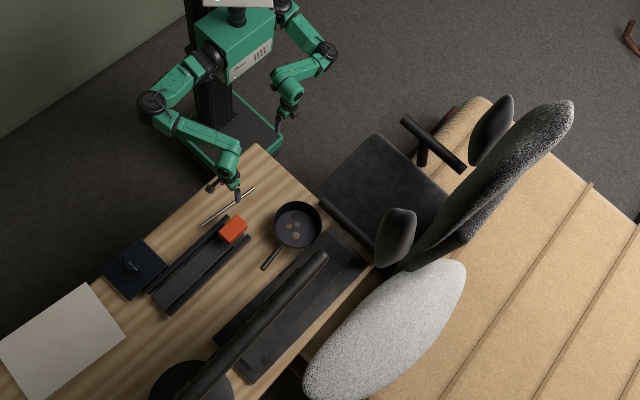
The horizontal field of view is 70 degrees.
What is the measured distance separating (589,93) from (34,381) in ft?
12.062

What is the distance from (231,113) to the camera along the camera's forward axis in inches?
97.33

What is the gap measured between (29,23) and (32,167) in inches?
29.95

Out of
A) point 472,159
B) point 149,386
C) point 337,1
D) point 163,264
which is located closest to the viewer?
point 149,386

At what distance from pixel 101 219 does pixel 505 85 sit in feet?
8.978

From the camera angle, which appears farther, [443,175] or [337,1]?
[337,1]

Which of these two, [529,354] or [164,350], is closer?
[164,350]

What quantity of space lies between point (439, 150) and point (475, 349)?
88.1 cm

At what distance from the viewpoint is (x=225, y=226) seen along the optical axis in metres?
1.703

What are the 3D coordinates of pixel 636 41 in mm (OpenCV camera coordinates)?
(2468, -1236, 3593)

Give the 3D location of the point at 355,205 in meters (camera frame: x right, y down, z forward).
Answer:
(0.162, 0.025, 2.101)

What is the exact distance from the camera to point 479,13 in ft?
11.200

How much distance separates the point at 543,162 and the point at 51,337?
2.338 m

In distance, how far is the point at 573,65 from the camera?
11.147 ft

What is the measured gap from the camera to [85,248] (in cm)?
239.6

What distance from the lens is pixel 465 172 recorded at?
7.560 feet

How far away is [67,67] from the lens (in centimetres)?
251.9

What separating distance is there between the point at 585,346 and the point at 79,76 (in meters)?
2.981

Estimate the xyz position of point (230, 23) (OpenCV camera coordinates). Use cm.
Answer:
(-31.3, -61.7, 161.1)

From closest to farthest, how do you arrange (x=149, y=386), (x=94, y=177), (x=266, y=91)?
(x=149, y=386), (x=94, y=177), (x=266, y=91)

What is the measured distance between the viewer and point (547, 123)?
130.5 centimetres

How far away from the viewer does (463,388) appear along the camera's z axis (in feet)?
6.391

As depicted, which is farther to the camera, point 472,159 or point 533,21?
point 533,21
